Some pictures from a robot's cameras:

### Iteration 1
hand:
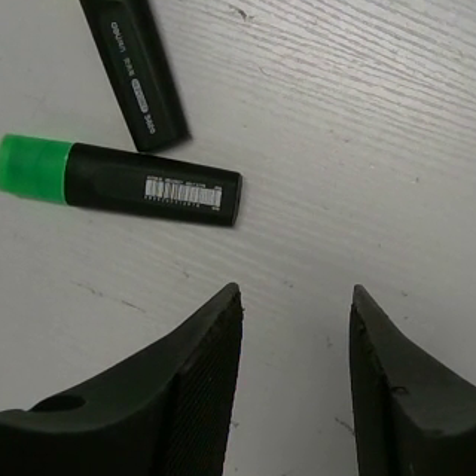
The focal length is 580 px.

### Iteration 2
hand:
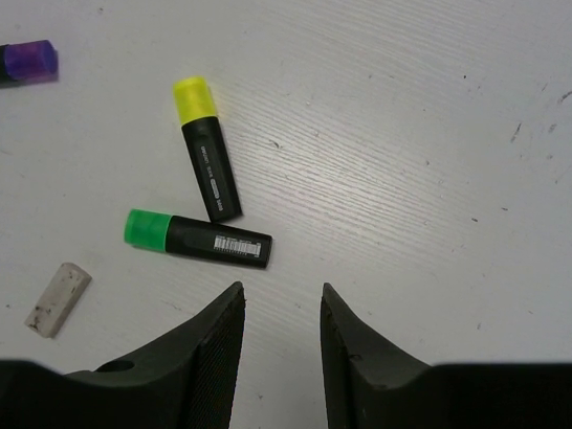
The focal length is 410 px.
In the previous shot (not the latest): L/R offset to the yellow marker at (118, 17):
left 7.7 cm
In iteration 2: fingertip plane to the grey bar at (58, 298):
7.6 cm
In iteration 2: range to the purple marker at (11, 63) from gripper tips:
30.6 cm
